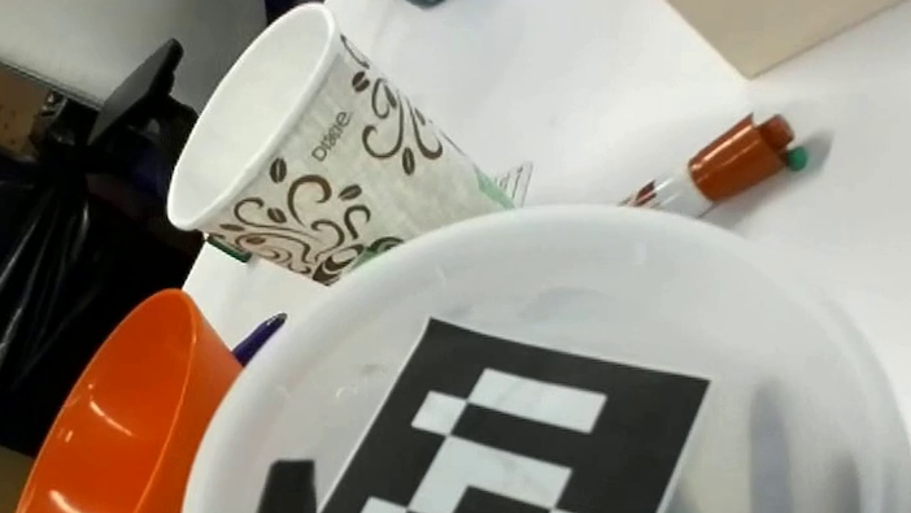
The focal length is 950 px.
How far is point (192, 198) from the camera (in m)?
0.35
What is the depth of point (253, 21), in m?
1.58
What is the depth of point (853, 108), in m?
0.27
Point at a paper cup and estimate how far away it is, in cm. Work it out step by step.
Pixel: (323, 173)
Opposite edges: (249, 252), (407, 99)
Span in pixels = √((407 - 249)² + (252 - 99)²) = 220 px
Real span ≈ 7.6 cm
Distance = focal length × real span / span in pixels = 950 × 7.6 / 220 = 32.8 cm
